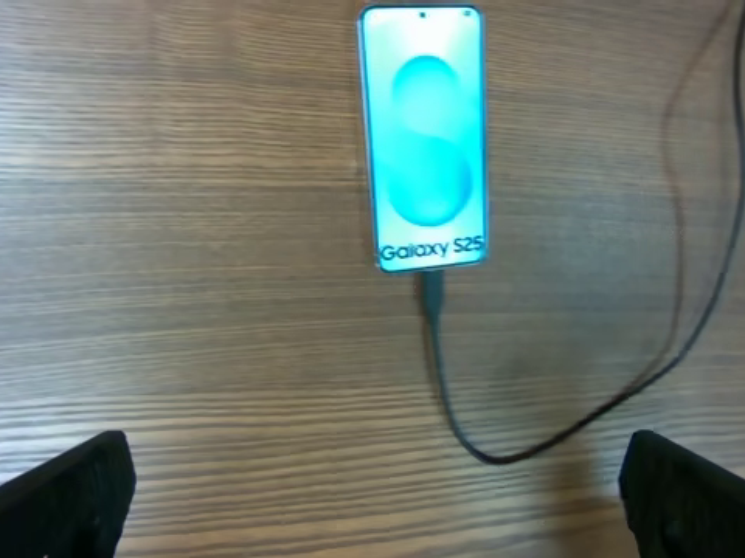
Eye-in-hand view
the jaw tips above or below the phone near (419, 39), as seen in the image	Below.
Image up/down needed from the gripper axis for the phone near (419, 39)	Up.
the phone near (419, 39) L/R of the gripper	Right.
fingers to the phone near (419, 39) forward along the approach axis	0.233 meters.
